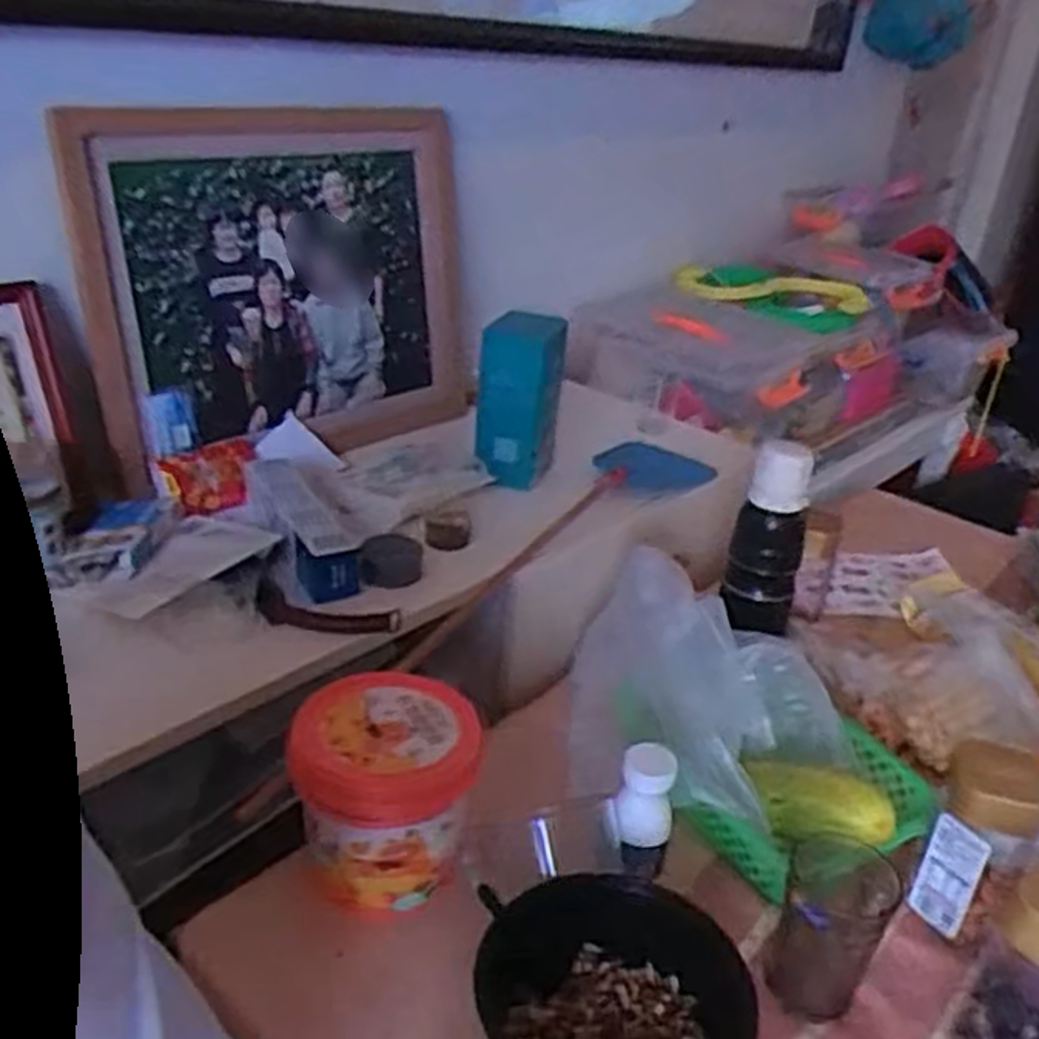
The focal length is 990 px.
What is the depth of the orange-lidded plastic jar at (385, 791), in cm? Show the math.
Edge pixels: (383, 671), (383, 912)
Actual size ≈ 17.8 cm
Size in the image = 912 - 671 = 241 px
Distance from the camera = focal length · actual size / size in the image = 990 · 17.8 / 241 = 73.1 cm
